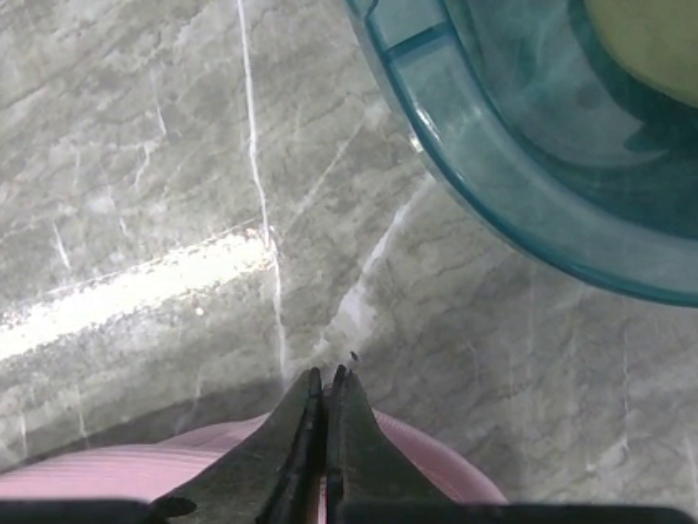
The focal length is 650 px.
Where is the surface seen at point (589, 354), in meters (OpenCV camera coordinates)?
(0.083, 0.032, 0.222)

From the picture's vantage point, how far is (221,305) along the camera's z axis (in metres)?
0.231

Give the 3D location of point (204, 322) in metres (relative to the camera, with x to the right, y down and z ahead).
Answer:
(-0.051, 0.022, 0.232)

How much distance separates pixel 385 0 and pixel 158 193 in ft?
0.396

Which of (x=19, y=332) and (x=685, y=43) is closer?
(x=685, y=43)

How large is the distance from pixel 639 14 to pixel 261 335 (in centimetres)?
15.7

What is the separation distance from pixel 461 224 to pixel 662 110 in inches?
2.91

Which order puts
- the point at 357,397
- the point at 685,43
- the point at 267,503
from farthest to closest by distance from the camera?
the point at 685,43 → the point at 357,397 → the point at 267,503

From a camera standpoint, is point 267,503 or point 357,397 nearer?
point 267,503

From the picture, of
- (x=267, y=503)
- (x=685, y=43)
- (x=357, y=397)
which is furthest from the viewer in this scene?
(x=685, y=43)

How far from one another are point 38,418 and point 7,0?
148 mm

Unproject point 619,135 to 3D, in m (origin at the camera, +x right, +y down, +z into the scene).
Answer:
(0.089, -0.041, 0.216)

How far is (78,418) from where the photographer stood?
0.238m

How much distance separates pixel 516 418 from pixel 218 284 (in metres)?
0.115

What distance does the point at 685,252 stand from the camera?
5.39 inches

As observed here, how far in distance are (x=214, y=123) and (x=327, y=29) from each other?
4.9cm

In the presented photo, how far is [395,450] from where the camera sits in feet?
0.316

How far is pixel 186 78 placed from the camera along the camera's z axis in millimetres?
226

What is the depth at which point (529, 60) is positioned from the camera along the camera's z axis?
0.713 ft

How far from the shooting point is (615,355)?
0.727 ft

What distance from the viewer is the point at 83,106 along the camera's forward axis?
22.9 cm

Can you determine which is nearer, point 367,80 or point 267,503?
point 267,503

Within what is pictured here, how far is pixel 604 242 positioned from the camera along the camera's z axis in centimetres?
13.8
